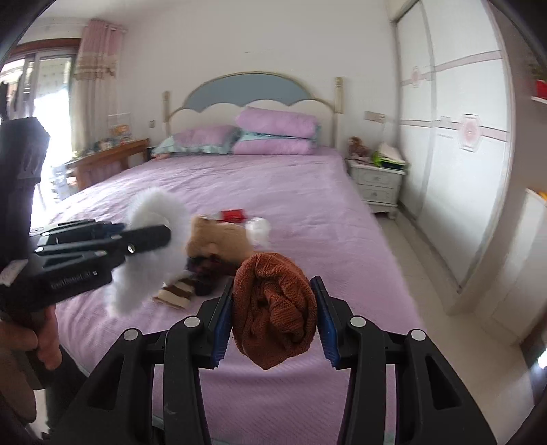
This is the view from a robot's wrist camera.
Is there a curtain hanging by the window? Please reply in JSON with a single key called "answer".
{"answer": "yes"}
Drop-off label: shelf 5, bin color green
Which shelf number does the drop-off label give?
Shelf 5
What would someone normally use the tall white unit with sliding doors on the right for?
It is normally used for storing clothes and other belongings.
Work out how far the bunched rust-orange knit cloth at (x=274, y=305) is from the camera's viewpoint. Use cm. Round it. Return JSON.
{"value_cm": 9}
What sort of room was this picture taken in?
It was taken in a bedroom.
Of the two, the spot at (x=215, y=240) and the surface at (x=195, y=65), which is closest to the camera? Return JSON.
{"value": "spot at (x=215, y=240)"}
